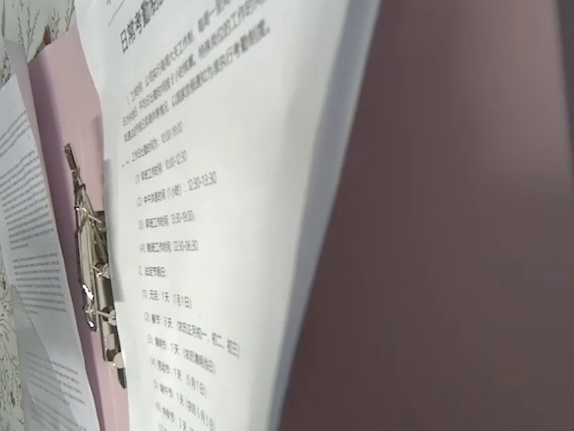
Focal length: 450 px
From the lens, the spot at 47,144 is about 278mm away.
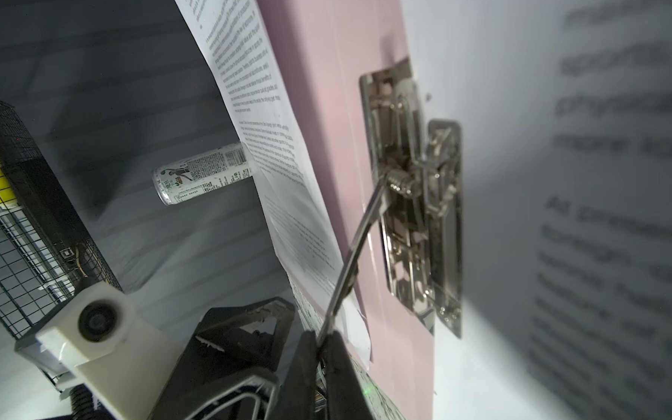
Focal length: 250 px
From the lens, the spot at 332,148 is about 116mm away.
